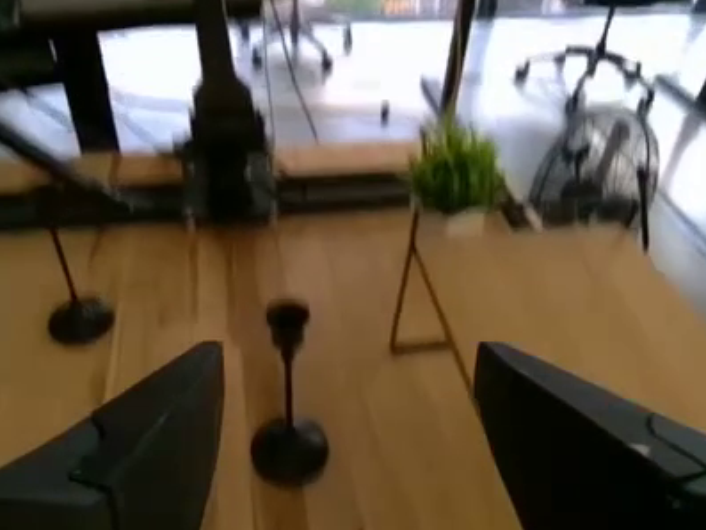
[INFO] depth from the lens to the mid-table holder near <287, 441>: 49.5 cm.
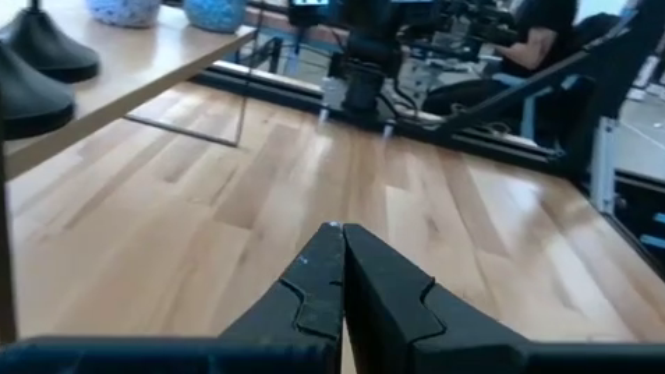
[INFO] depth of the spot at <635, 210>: 80.0 cm.
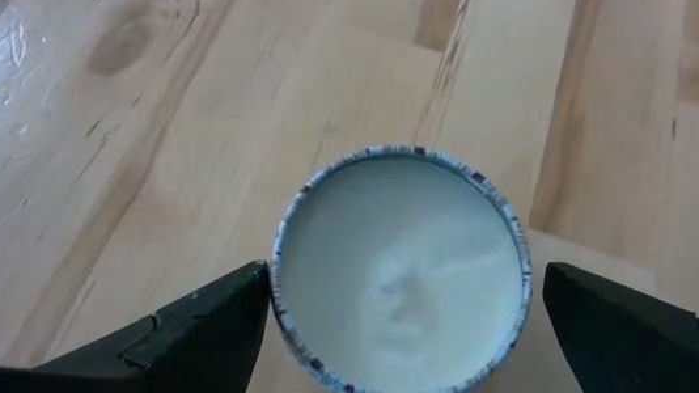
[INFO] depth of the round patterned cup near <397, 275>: 10.4 cm.
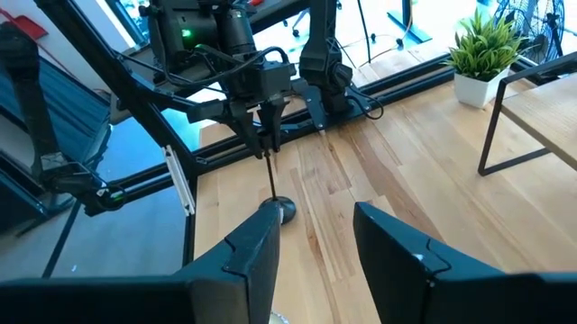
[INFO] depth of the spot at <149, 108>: 55.0 cm.
